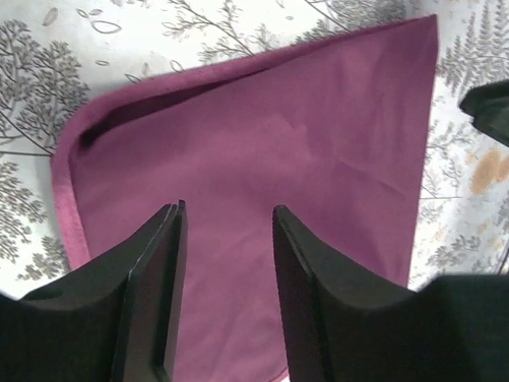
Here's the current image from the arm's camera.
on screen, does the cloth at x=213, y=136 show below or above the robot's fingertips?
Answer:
above
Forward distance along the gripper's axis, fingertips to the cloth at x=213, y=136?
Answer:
6.1 centimetres
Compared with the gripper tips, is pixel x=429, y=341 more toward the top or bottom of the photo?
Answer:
bottom
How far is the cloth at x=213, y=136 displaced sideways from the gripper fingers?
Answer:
left by 0.7 centimetres
